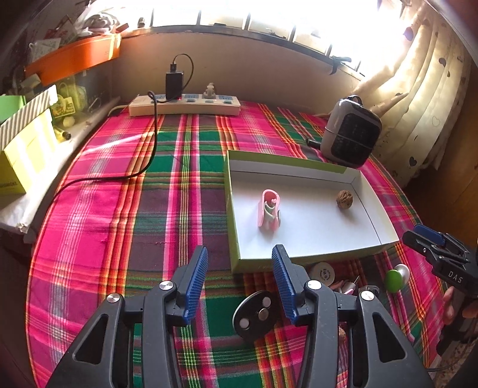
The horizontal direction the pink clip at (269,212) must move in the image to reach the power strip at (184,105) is left.
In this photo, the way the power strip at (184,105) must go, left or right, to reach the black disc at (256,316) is right.
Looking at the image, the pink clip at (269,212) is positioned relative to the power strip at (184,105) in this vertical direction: down.
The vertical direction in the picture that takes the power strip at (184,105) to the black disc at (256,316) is down.
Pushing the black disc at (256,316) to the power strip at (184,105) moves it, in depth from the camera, farther
